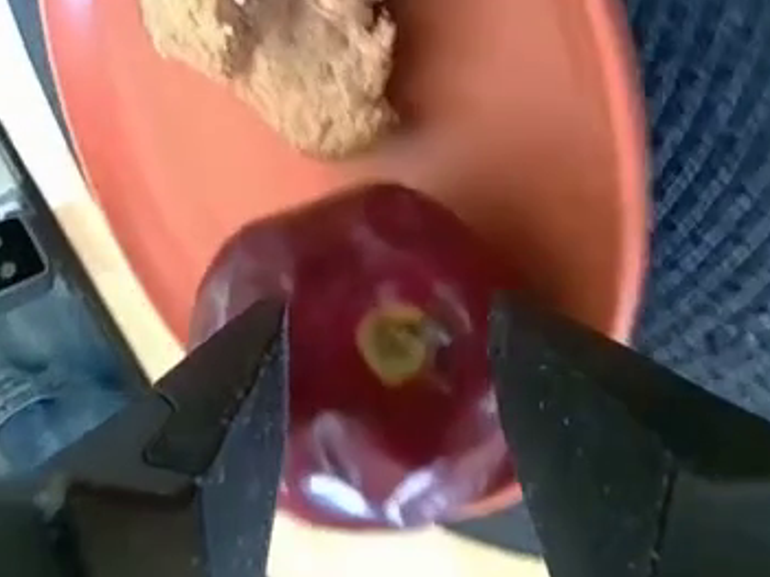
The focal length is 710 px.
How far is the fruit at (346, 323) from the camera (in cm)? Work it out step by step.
Physical span ≈ 5.8 cm
Edge pixels: (334, 193), (366, 529)
Apparent span = √((366 - 334)² + (529 - 193)²) = 338 px
Distance from the camera = focal length · physical span / apparent span = 710 · 5.8 / 338 = 12.2 cm
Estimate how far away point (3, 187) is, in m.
0.427
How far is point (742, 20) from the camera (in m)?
0.106
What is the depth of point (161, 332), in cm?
34.9
